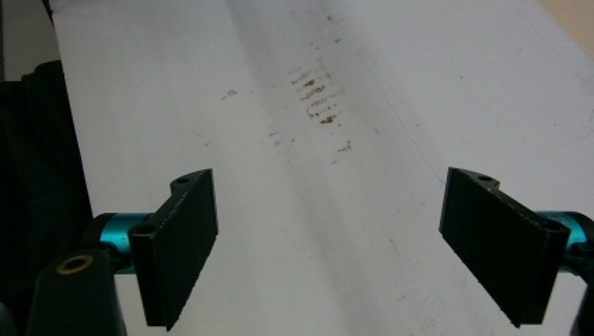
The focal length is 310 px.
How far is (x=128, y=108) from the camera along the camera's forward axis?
31.7 cm

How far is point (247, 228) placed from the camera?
0.270m

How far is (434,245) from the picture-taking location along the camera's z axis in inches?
10.06

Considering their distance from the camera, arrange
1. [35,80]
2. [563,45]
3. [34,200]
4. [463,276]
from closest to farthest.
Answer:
[463,276], [34,200], [563,45], [35,80]

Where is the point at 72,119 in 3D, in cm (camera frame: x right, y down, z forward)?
(-24.3, -5.2, 32.7)

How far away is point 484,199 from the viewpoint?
0.083 meters

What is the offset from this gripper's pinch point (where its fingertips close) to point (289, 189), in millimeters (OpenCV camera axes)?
(-16, 14, 166)

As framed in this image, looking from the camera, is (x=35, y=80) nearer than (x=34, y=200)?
No

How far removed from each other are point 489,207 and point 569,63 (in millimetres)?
333

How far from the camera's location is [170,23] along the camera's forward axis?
0.349 m

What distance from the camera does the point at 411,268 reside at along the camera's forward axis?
0.251 m

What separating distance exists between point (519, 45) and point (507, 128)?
0.098 m

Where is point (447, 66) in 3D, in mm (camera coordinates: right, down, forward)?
(154, -103, 309)

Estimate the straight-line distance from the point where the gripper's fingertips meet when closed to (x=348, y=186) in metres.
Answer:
0.168

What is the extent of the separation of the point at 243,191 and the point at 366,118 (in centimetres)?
13.7

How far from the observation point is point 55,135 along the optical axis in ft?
1.034

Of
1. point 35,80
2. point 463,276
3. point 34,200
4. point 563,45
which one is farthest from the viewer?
point 35,80

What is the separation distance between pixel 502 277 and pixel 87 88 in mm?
393

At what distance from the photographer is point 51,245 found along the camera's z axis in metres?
0.269

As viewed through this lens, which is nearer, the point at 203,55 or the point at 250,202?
the point at 250,202

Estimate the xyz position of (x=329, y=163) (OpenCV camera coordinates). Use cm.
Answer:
(3.1, -0.4, 28.4)

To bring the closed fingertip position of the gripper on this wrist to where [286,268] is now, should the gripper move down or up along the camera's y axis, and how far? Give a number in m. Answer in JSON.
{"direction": "down", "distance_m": 0.079}

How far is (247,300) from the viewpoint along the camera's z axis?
25.1 centimetres

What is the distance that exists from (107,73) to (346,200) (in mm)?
293

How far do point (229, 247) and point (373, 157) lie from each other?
15.3 centimetres

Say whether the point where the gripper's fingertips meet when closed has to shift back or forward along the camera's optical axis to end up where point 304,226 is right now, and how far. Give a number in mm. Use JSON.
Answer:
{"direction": "forward", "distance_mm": 155}

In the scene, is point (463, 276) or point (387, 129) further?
point (387, 129)
